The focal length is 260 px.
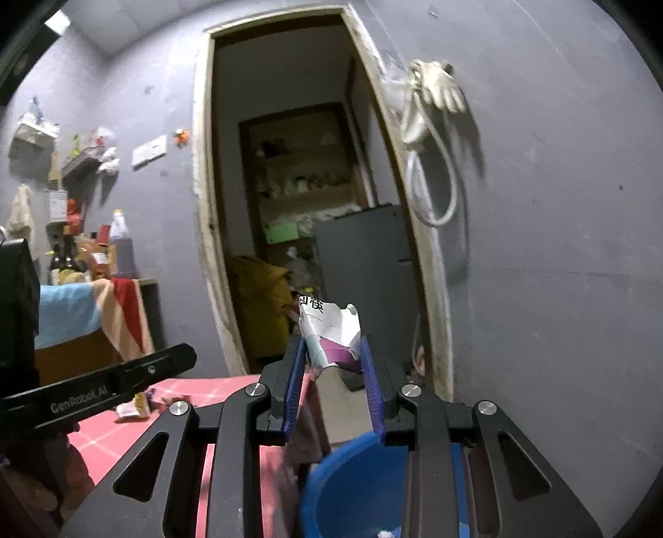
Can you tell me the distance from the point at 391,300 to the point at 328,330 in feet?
3.572

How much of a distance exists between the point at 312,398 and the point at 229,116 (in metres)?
2.403

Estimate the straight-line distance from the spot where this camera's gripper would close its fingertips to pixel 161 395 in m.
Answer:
0.428

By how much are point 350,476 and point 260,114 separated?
252.8 centimetres

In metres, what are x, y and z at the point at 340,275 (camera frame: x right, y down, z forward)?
(0.051, -0.003, 1.145)

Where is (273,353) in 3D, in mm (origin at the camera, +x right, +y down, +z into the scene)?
(-394, 553, 1730)

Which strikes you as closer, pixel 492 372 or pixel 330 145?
pixel 492 372

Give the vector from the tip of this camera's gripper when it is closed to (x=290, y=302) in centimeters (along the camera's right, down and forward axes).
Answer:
(-26.6, 14.6, 159.7)

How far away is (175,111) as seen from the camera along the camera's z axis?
28.53 inches

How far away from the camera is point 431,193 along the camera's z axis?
0.761 metres

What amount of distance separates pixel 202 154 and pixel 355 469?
3.203 ft

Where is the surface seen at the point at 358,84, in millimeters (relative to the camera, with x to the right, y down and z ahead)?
(215, -1389, 1455)

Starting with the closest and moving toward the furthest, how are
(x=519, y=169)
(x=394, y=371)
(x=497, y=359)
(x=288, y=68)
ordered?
(x=394, y=371) → (x=519, y=169) → (x=497, y=359) → (x=288, y=68)

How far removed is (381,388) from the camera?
79mm

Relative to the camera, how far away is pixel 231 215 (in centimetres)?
193.9

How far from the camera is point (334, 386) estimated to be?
130.8 centimetres

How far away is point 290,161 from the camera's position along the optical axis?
2.026 m

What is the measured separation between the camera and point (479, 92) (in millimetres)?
438

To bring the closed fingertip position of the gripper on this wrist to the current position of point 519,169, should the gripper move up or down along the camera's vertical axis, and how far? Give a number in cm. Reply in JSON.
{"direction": "up", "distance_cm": 27.9}

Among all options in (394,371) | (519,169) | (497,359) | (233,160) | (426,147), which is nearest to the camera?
(394,371)

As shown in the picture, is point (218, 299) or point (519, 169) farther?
point (218, 299)

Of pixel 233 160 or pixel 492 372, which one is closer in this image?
pixel 492 372

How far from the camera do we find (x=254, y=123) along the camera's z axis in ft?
6.377

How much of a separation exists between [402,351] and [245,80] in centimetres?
214.7

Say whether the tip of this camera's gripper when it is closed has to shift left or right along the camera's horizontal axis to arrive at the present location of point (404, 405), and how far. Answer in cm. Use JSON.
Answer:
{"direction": "right", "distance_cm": 2.4}

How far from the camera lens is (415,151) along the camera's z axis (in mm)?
649

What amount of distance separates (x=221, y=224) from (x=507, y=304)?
0.964 m
